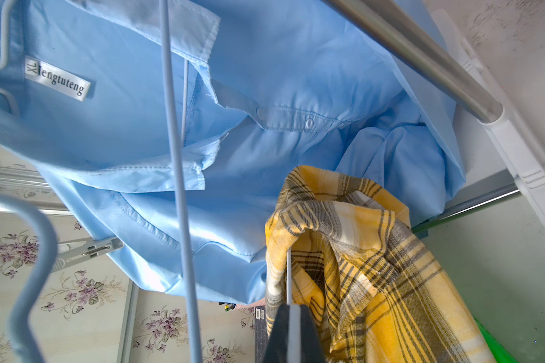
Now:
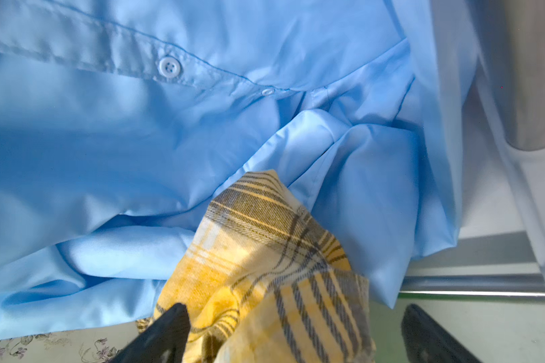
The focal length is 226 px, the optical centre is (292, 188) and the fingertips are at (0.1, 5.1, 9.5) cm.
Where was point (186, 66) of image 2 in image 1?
[315, 120]
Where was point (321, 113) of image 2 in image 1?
[371, 128]
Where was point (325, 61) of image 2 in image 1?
[371, 100]
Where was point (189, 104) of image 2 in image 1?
[304, 141]
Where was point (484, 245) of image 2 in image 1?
[489, 181]
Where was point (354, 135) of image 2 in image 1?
[396, 133]
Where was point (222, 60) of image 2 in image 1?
[329, 113]
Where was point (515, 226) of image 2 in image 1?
[501, 165]
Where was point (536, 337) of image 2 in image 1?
[528, 222]
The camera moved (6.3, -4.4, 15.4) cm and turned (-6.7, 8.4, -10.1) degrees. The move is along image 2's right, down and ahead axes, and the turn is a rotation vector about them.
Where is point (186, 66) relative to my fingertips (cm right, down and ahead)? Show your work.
In image 1: (315, 120)
Lens distortion: small
Corrected for the turn = (315, 120) rotated by (6.7, -8.4, 10.1) degrees = (297, 93)
Parallax in x = 297 - 186 = 111 px
Pixels from centre = 297 - 292 = 5 px
Depth = (focal length * move right - pixels from centre * move ahead) / parallax = (226 * 6.3 - 5 * 15.4) / 111 = (1423.8 - 77) / 111 = 1346.8 / 111 = 12.1 cm
Right of the camera ~ -5.7 cm
Down from the camera ~ -6.1 cm
Offset = (right, down, depth) - fingertips = (-5.7, -6.1, 12.1) - (0.1, 5.1, 9.5) = (-5.8, -11.2, 2.6) cm
Would the fingertips close on that exact spot? no
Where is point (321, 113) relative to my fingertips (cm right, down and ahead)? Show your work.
In image 1: (371, 128)
Lens distortion: small, but non-square pixels can throw off triangulation
Depth by eye ~ 21.2 cm
Right of the camera ~ 2.7 cm
Down from the camera ~ -6.6 cm
Offset = (right, down, depth) - fingertips = (2.7, -6.6, 21.2) - (0.1, 5.1, 9.5) = (2.6, -11.7, 11.7) cm
Would the fingertips close on that exact spot? no
